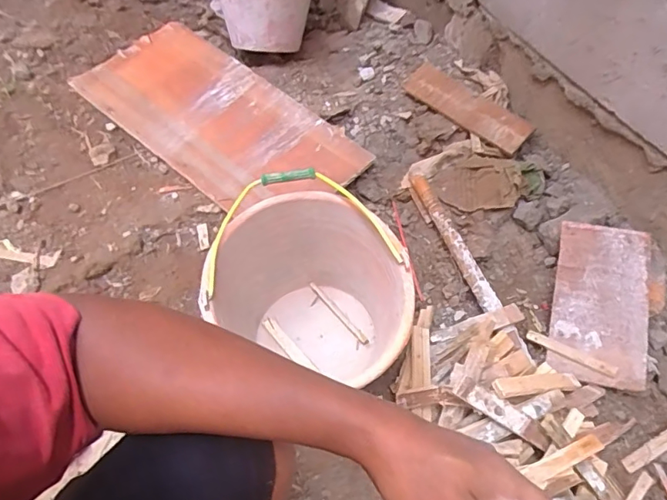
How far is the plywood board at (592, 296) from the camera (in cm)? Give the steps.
Edges: (603, 226), (598, 385)
Real span: about 29.3 cm
Span in the image = sqrt((603 - 598)^2 + (385 - 226)^2) = 159 px
Focal length: about 490 px
Distance = focal length * real span / span in the image = 490 * 29.3 / 159 = 90.3 cm
